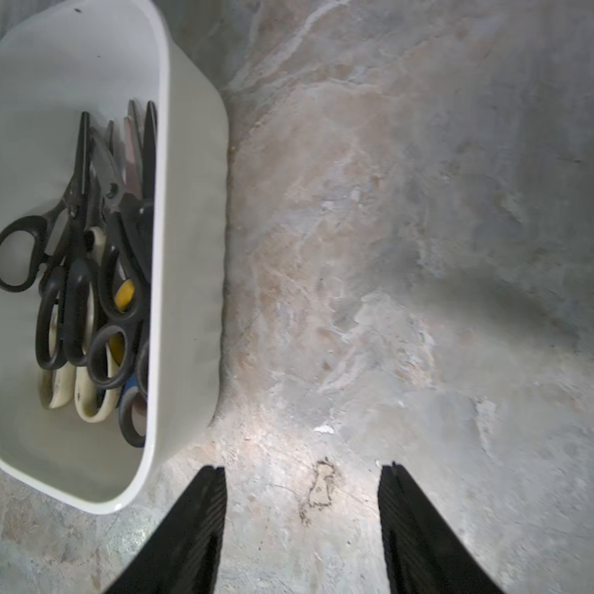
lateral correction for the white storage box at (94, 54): left
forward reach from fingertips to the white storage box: 19 cm
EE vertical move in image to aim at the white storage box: up
